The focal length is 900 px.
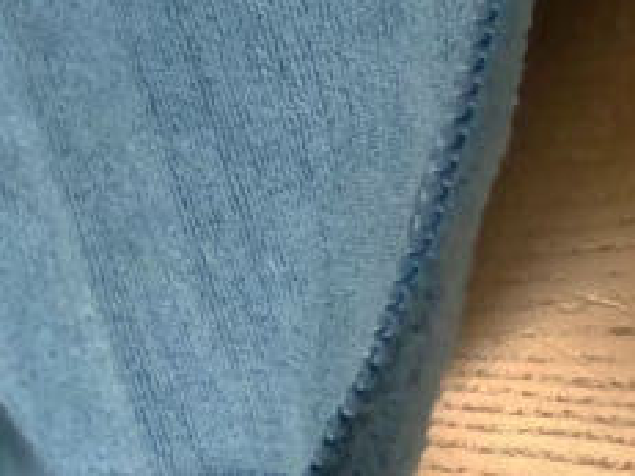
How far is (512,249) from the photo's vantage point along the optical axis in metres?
0.173

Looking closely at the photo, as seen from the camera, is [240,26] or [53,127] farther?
[53,127]

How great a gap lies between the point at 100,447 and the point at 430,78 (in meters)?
0.144

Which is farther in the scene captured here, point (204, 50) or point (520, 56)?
point (204, 50)

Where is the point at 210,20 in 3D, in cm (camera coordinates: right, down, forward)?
(-2.2, -4.5, 18.8)

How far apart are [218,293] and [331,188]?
0.137ft

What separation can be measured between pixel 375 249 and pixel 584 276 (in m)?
0.041

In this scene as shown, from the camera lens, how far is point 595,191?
0.162 m

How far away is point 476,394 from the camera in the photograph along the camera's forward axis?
0.185 metres

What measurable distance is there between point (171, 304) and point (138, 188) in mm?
29

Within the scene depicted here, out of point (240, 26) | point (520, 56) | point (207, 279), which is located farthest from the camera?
point (207, 279)

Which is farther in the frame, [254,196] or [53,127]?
[53,127]

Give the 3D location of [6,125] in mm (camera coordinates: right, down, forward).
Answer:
(-79, -29, 227)

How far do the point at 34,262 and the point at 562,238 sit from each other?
0.140 m

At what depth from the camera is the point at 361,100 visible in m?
0.175

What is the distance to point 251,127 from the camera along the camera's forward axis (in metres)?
0.191

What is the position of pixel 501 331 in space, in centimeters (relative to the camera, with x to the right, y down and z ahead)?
(3.7, 1.9, 17.9)

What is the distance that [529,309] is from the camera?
0.573 ft

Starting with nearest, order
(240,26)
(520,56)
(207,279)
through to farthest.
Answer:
(520,56) → (240,26) → (207,279)

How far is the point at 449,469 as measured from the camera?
0.635 feet

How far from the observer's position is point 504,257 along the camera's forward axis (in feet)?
0.572

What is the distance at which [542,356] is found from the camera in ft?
0.576

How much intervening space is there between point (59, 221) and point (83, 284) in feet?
0.057
